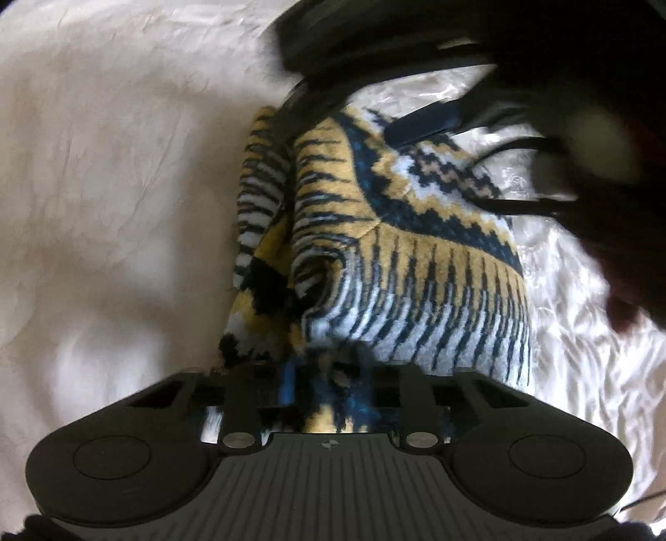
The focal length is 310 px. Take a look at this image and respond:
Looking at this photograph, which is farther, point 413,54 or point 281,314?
point 281,314

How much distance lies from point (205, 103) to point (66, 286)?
0.17 meters

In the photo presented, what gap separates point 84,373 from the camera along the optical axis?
10.7cm

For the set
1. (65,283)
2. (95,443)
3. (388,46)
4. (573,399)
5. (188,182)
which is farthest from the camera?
(573,399)

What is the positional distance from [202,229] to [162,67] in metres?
0.19

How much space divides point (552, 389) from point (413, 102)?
376 millimetres

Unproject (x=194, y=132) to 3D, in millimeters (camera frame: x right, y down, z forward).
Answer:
(-96, -103, 186)

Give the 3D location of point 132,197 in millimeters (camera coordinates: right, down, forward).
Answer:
(-116, -48, 150)

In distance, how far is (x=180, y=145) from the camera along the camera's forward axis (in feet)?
0.58

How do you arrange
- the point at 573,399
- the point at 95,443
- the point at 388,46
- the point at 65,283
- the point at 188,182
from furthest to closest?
the point at 573,399 → the point at 188,182 → the point at 65,283 → the point at 388,46 → the point at 95,443

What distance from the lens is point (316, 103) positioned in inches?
3.87

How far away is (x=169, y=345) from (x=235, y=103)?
194 millimetres

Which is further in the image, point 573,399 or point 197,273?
point 573,399

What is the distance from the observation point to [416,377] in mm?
90

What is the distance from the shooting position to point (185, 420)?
2.53 inches

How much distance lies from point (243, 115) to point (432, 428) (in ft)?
0.78

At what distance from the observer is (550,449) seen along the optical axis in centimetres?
4.8

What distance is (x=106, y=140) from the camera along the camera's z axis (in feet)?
0.51

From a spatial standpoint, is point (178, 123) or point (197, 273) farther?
point (178, 123)

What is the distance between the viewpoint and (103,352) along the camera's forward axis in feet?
0.38

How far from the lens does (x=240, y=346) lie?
0.14 metres

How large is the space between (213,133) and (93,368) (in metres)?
0.17

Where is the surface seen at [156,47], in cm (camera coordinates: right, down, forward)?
(-18.3, -24.5, 21.8)
